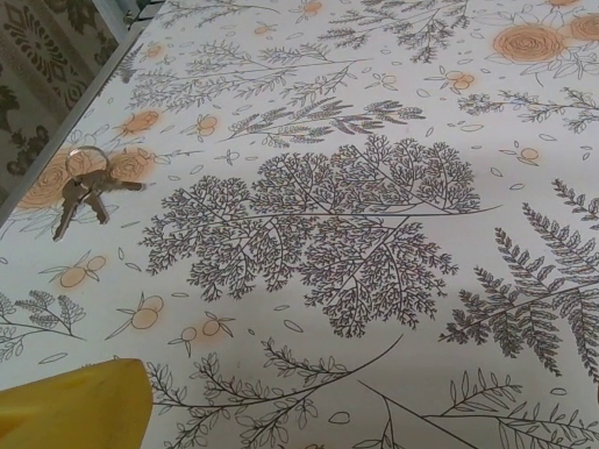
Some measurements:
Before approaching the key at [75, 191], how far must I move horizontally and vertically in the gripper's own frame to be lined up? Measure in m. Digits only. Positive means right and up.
-0.158, -0.024
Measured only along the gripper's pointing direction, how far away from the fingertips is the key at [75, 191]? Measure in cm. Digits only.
15.1
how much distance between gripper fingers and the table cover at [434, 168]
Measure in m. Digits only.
0.136
